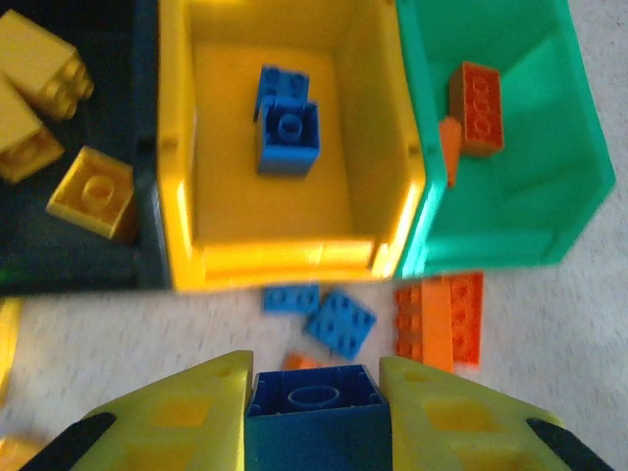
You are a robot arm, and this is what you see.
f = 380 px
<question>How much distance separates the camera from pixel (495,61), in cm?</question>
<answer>About 28.5 cm</answer>
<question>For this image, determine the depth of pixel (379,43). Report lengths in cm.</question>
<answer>About 20.5 cm</answer>
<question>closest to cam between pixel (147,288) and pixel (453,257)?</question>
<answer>Pixel (147,288)</answer>
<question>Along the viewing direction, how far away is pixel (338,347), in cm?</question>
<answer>About 21.6 cm</answer>
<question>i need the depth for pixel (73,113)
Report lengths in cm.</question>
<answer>About 22.3 cm</answer>
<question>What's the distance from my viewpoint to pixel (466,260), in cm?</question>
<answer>About 22.9 cm</answer>
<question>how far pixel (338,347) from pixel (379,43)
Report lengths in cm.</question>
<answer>About 16.9 cm</answer>
